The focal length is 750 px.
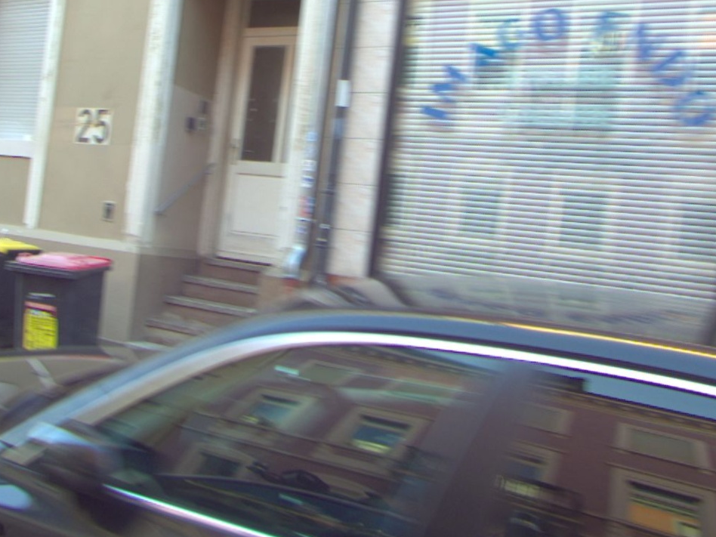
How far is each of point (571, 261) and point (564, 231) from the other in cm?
20

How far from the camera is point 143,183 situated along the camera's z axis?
20.5 ft

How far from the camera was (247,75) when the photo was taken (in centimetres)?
721

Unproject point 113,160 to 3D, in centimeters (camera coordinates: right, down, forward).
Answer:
(-217, -93, 636)

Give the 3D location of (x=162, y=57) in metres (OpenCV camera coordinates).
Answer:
(-1.68, -1.75, 6.22)

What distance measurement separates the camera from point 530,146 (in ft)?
17.3

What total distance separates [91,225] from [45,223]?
579 mm

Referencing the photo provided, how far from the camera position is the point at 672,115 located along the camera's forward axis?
4980 mm

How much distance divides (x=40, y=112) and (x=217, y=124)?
5.57ft

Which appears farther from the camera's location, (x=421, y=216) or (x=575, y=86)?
(x=421, y=216)

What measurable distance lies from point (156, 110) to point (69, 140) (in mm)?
1016

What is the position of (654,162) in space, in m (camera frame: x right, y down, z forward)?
(1.81, -0.64, 5.03)

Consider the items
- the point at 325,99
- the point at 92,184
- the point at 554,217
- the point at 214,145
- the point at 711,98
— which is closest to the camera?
the point at 711,98

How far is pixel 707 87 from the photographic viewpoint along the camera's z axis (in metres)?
4.96

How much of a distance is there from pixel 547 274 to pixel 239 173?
321cm

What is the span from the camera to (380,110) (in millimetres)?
5491

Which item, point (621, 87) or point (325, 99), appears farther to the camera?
point (325, 99)

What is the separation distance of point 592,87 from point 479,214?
1.06 metres

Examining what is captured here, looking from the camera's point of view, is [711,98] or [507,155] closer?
[711,98]

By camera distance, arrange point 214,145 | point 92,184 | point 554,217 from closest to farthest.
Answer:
point 554,217, point 92,184, point 214,145

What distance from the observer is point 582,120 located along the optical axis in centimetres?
513

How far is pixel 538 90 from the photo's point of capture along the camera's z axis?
208 inches

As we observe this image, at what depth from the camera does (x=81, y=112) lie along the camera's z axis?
6538mm
